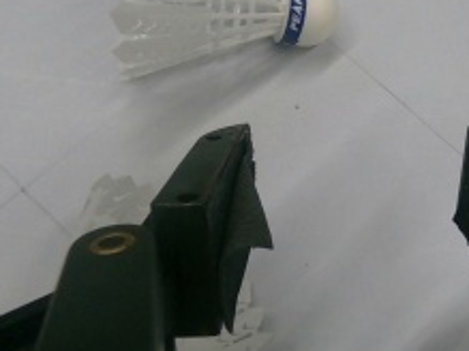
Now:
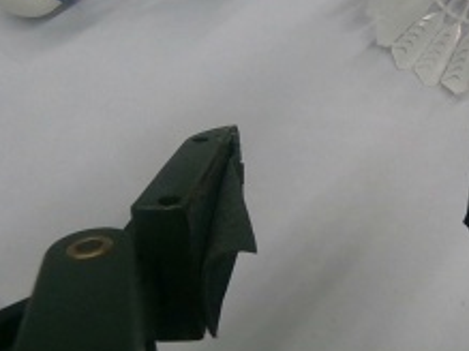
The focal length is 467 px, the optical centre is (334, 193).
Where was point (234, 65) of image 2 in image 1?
out of view
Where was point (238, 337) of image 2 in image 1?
out of view
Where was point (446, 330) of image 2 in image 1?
out of view
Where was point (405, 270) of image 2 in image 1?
out of view
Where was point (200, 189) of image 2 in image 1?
on the gripper
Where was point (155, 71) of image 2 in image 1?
out of view
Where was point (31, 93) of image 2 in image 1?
out of view
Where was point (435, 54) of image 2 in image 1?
out of view
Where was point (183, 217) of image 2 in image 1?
on the gripper
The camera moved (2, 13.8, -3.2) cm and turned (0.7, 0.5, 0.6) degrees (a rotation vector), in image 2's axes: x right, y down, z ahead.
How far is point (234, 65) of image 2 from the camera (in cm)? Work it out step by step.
In image 1: out of view, so can't triangulate
Estimated depth ≈ 17.4 cm
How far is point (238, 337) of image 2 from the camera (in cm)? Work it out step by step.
In image 1: out of view, so can't triangulate
Estimated depth ≈ 14.6 cm
